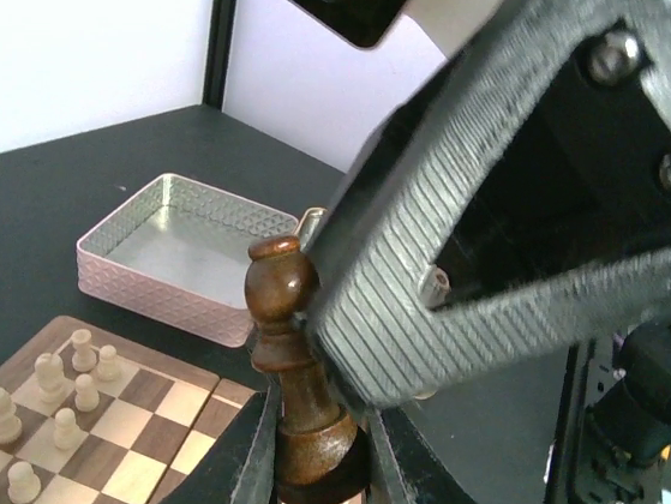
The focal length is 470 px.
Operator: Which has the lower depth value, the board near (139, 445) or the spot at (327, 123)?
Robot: Looks like the board near (139, 445).
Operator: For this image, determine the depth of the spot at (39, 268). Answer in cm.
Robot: The depth is 44.3 cm.
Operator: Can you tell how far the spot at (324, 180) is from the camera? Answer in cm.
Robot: Roughly 74.6 cm.
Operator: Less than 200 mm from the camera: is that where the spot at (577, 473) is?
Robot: No.
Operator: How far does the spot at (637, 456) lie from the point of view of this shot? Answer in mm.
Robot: Estimated at 423 mm.
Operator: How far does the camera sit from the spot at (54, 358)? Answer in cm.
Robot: Its depth is about 30.4 cm.
